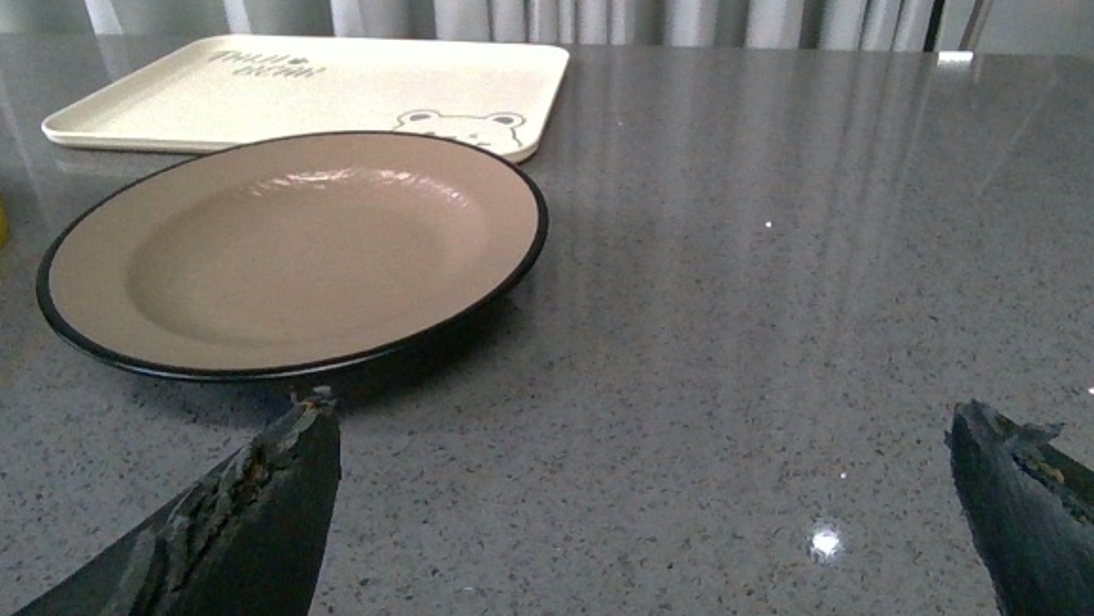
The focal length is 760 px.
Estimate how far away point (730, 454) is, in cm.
29.2
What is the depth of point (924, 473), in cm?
28.3
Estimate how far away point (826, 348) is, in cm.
35.1
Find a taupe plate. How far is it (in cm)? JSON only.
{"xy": [295, 254], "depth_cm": 38.9}
